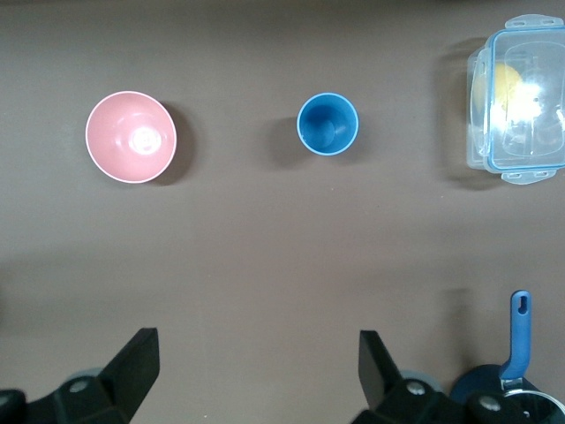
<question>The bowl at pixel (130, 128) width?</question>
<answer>~131 millimeters.</answer>
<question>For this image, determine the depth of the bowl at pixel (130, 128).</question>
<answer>~547 millimeters.</answer>
